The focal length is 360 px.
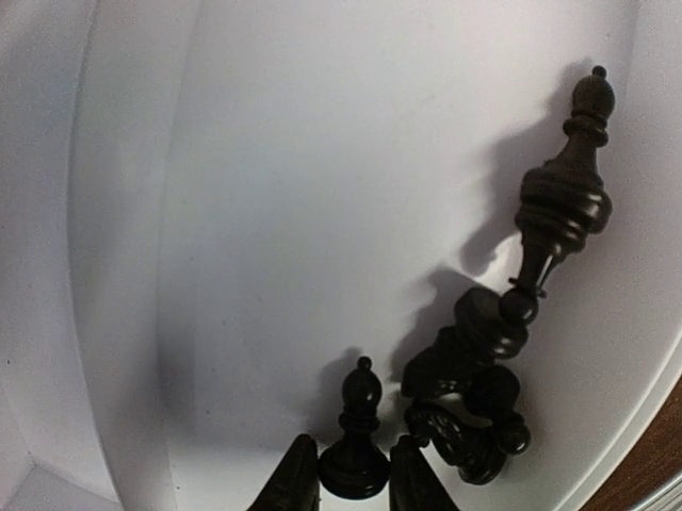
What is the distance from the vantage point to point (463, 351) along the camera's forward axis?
73 millimetres

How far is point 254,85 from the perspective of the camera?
0.063 metres

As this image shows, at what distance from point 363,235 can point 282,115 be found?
1.16 inches

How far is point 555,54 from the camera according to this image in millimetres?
60

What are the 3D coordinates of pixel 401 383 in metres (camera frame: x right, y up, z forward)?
(0.013, -0.030, 0.087)

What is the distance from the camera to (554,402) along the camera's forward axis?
0.073 meters

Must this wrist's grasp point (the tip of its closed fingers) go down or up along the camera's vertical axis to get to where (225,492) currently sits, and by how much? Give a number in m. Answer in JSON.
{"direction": "down", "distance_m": 0.027}

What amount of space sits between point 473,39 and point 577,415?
83mm

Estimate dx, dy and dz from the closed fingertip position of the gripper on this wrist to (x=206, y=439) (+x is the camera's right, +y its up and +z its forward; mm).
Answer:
(-45, 0, 2)

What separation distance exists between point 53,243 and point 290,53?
3.03 inches

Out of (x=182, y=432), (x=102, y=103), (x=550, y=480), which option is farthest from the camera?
(x=182, y=432)

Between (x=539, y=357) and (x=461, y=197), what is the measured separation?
47 mm

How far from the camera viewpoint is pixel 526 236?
64 millimetres

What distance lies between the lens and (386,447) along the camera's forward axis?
0.096 metres

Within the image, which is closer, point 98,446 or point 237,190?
point 237,190

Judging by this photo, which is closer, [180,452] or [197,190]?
[197,190]

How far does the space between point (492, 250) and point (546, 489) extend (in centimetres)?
5.9

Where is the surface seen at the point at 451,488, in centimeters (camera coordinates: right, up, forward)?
(3.4, -7.6, 10.3)

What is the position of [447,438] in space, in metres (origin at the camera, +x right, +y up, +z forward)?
(0.025, -0.045, 0.084)

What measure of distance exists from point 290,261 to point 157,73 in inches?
1.87

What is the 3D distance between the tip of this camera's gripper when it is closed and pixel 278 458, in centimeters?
2.4

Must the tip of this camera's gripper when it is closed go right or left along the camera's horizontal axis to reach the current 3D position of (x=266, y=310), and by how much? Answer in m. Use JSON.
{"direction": "left", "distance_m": 0.020}

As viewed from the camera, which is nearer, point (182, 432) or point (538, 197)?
point (538, 197)

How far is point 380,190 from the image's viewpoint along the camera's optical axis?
7.1 centimetres

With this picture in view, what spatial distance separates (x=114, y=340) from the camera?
63 millimetres

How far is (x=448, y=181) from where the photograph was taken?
2.77 inches

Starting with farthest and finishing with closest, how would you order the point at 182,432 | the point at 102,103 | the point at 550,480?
1. the point at 182,432
2. the point at 550,480
3. the point at 102,103
